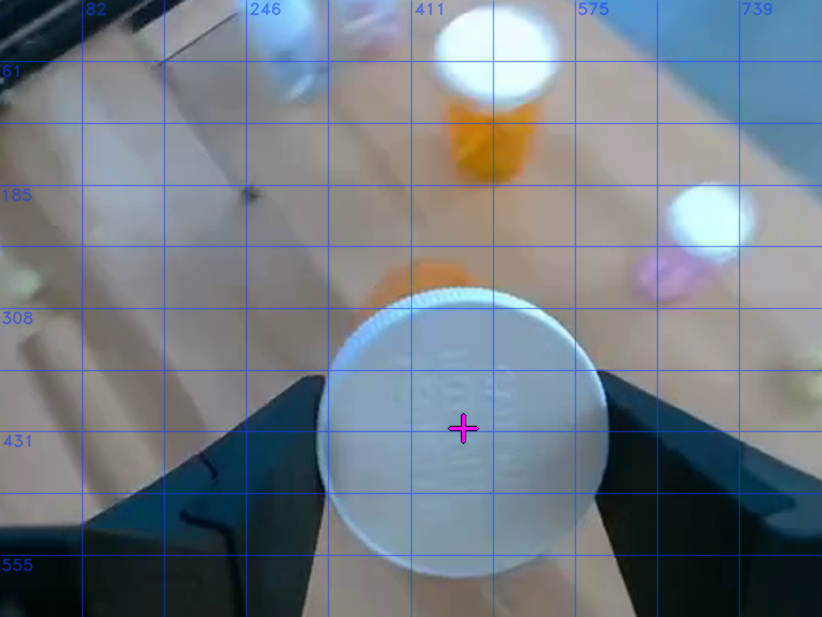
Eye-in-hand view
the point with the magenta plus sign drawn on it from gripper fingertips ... 2.2 centimeters
